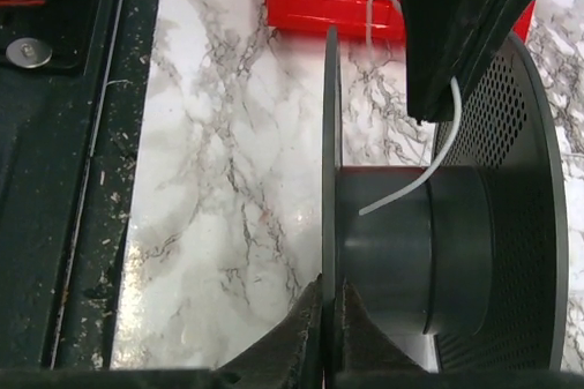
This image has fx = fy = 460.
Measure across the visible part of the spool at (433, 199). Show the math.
Physical size ≈ 6.9 cm
Endpoints: (323, 199), (563, 199)
Size in pixels = 563 - 323 = 240 px
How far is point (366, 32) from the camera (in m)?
0.394
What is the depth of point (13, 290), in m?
0.272
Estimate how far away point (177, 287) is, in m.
0.293
